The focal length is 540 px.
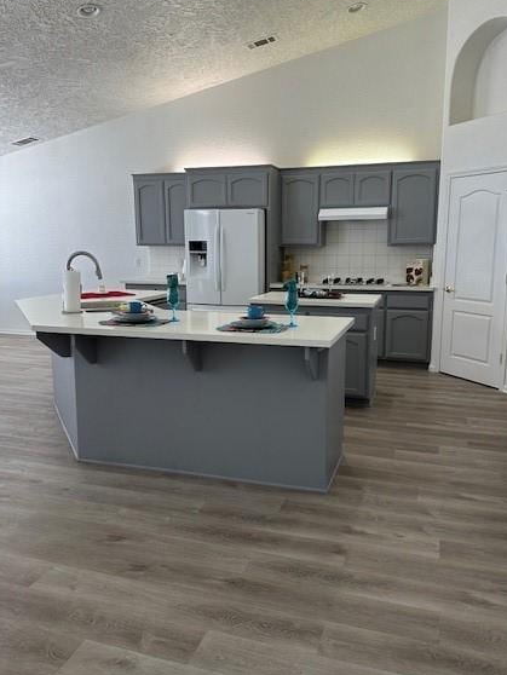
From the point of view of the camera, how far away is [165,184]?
6679 mm

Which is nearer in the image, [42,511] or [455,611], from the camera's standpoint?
[455,611]

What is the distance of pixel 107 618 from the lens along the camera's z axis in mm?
1965

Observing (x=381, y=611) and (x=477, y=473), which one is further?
(x=477, y=473)

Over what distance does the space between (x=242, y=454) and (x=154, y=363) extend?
2.40ft

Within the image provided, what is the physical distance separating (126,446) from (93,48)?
11.2 feet

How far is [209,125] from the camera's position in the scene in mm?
6832

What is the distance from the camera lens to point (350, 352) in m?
4.41

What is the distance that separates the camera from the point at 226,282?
6.07m

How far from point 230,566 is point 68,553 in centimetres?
73

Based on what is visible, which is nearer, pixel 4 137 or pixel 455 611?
pixel 455 611

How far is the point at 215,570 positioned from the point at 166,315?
163 centimetres

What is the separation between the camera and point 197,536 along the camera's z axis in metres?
2.51

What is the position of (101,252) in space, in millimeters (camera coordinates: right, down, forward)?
(-2148, -1204, 7583)

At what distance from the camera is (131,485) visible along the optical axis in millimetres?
3048

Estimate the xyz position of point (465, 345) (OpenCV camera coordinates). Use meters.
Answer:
(2.09, 0.08, 5.28)

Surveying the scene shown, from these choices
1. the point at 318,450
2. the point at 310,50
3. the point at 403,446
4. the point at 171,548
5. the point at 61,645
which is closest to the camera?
the point at 61,645

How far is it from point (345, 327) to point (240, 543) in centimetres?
128

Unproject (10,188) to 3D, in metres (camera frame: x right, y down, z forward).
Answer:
(-3.55, -2.18, 7.86)

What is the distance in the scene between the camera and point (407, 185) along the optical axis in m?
5.74

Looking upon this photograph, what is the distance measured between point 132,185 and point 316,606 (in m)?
6.35

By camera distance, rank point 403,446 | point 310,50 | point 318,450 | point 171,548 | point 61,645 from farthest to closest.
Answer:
point 310,50 → point 403,446 → point 318,450 → point 171,548 → point 61,645

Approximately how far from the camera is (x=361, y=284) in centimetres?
592
